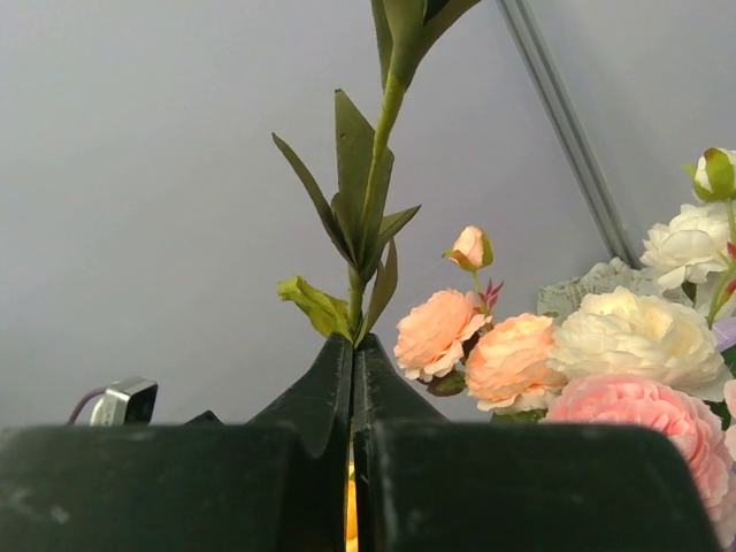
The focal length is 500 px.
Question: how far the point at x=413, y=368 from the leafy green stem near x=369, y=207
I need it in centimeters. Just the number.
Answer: 24.5

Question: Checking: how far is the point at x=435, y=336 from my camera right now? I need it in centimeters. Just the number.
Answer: 33.1

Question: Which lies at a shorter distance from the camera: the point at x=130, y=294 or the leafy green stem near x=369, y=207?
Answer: leafy green stem near x=369, y=207

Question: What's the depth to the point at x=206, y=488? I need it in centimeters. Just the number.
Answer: 3.1

